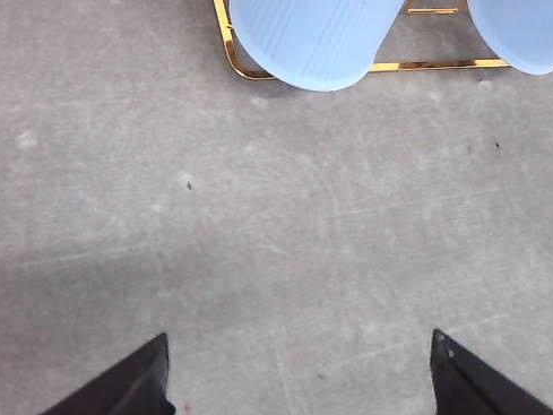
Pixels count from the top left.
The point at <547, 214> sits 13.7 inches from the camera.
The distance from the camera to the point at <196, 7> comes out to 12.6 inches.
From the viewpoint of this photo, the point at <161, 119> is 11.4 inches away.
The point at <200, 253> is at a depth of 10.6 inches.
